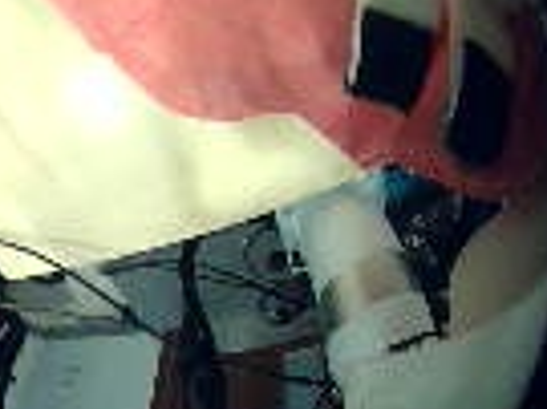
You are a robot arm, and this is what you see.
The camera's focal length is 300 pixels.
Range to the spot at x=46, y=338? The spot at x=46, y=338 appears at a camera distance of 153.7 centimetres.
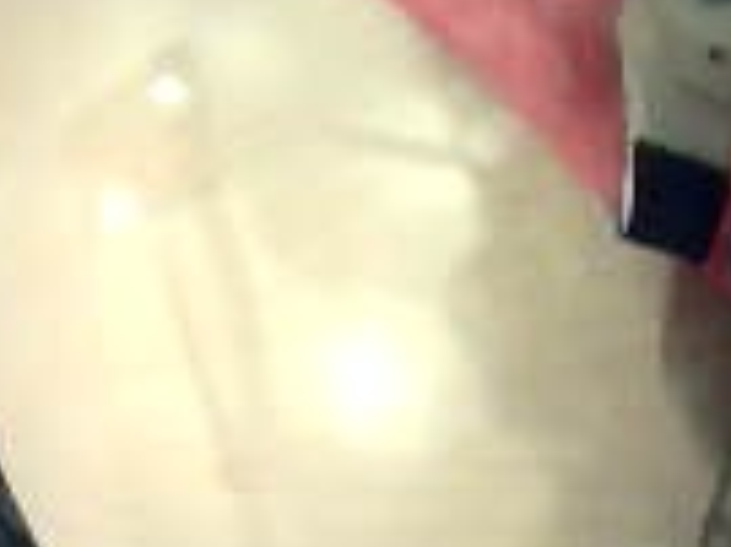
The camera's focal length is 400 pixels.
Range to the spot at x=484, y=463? The spot at x=484, y=463 appears at a camera distance of 9.4 centimetres.
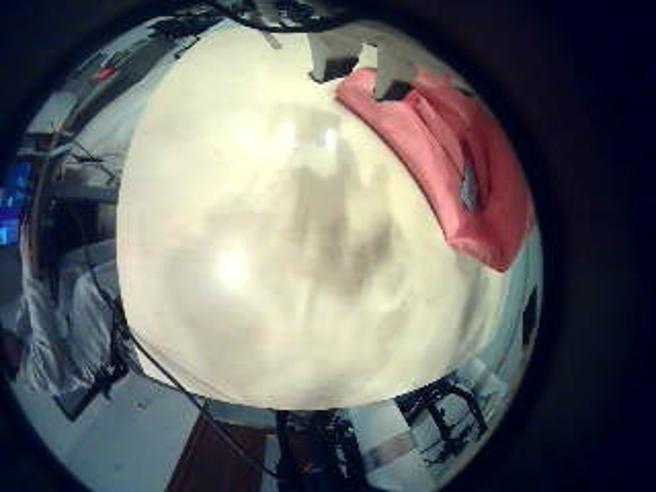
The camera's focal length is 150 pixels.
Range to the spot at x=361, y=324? The spot at x=361, y=324 appears at a camera distance of 14.0 centimetres.
